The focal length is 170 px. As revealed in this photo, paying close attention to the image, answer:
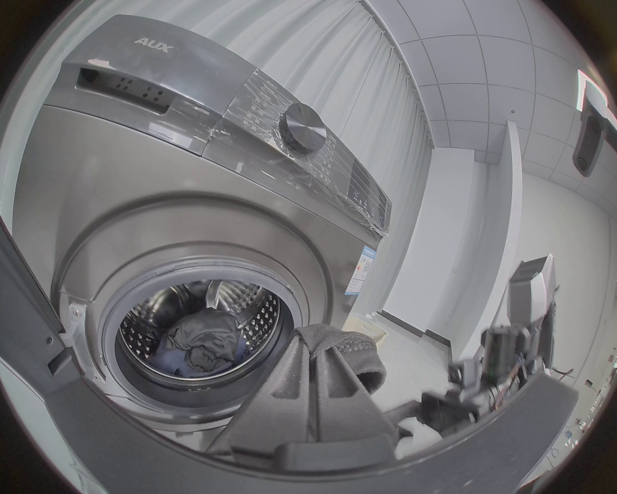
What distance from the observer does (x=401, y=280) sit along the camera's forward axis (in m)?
2.250

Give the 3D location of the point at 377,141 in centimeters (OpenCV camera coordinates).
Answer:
(56.4, -84.8, 114.1)

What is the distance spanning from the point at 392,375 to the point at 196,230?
56.46 inches

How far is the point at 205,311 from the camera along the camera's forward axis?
1.231 feet

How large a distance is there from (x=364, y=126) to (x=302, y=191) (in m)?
1.209

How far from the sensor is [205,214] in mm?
148

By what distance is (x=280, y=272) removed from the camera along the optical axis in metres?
0.230

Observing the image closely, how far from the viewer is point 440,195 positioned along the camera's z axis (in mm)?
2071

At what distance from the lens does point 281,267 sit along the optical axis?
0.229 meters

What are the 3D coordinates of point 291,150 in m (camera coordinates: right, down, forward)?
(-0.017, -0.105, 0.167)

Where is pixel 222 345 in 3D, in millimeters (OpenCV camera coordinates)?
(-194, 227, 323)

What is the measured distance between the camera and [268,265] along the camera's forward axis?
21.4 centimetres

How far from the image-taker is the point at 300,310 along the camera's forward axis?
0.278m

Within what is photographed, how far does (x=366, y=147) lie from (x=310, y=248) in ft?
3.894

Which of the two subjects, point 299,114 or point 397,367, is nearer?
point 299,114

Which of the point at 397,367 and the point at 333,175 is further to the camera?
the point at 397,367

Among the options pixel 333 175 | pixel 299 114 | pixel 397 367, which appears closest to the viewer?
pixel 299 114

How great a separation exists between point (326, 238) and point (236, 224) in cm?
13.6

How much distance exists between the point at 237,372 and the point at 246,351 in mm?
68

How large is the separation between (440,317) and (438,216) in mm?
1493

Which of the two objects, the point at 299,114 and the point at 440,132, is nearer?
the point at 299,114

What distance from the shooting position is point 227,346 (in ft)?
1.082

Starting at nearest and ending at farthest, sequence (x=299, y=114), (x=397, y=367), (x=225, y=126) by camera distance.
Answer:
1. (x=225, y=126)
2. (x=299, y=114)
3. (x=397, y=367)
